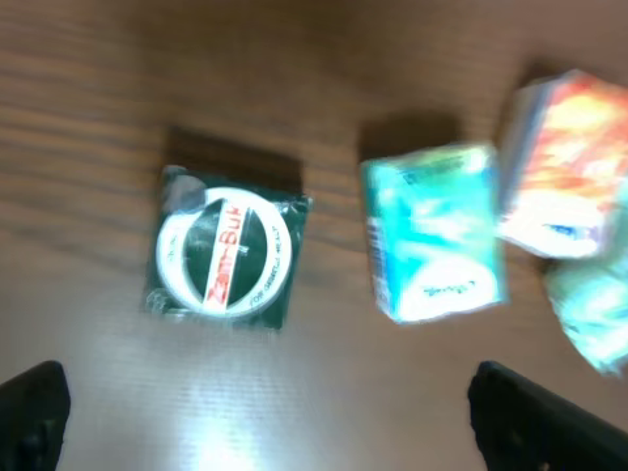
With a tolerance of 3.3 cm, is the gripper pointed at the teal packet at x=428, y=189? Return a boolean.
False
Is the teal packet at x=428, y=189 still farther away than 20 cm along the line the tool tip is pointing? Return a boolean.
False
